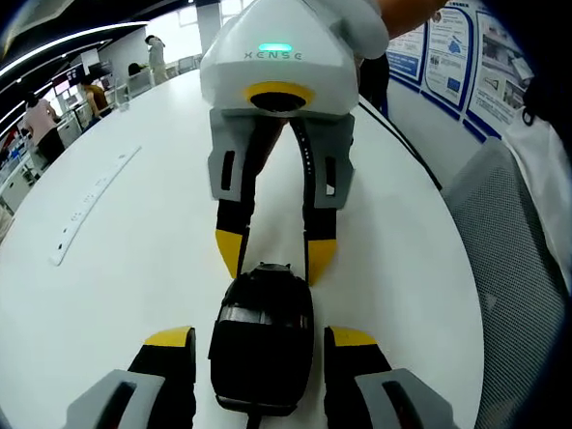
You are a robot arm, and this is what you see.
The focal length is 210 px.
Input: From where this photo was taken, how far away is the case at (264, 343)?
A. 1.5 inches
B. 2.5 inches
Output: B
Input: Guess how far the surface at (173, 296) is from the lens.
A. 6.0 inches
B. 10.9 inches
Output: A
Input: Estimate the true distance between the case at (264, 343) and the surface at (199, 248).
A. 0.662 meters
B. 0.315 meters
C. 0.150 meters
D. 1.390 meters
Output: C
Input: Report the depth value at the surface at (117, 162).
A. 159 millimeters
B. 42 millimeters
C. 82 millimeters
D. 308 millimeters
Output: D
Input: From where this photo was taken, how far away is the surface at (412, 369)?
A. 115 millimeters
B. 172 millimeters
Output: A
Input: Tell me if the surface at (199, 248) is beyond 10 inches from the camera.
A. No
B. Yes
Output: A
